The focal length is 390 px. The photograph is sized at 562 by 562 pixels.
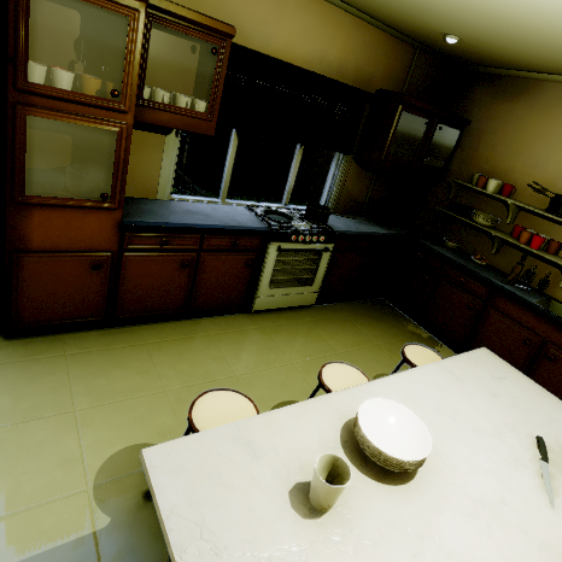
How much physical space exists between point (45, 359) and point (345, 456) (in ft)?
6.80

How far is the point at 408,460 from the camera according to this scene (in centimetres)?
135

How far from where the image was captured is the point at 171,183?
338 cm

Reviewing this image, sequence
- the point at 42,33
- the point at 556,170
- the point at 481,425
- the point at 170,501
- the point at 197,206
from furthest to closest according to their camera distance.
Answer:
the point at 556,170 → the point at 197,206 → the point at 42,33 → the point at 481,425 → the point at 170,501

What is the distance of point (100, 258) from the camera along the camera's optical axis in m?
2.68

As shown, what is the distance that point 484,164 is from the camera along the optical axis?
407cm

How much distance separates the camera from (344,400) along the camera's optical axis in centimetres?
169

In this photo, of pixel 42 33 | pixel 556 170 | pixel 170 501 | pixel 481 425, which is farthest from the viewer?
pixel 556 170

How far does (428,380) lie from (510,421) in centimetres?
40

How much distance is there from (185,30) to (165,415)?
2.39 m

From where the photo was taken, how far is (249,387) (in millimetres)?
2799

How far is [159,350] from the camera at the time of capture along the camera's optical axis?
2.92 metres

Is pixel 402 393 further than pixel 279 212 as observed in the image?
No

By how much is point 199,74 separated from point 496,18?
2191 mm

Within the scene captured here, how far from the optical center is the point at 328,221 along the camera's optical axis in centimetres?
392

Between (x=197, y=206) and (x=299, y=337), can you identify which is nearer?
(x=197, y=206)

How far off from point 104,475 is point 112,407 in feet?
1.43

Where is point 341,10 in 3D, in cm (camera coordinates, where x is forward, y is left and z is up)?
(327, -56, 247)

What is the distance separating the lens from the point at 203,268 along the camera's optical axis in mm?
3130

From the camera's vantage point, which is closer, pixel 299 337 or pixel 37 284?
pixel 37 284

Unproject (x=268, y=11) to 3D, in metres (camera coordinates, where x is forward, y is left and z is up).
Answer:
(2.99, 0.10, 2.21)

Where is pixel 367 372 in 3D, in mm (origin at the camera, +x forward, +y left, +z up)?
(3288, -736, -754)

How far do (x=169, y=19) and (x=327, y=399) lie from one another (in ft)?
7.83
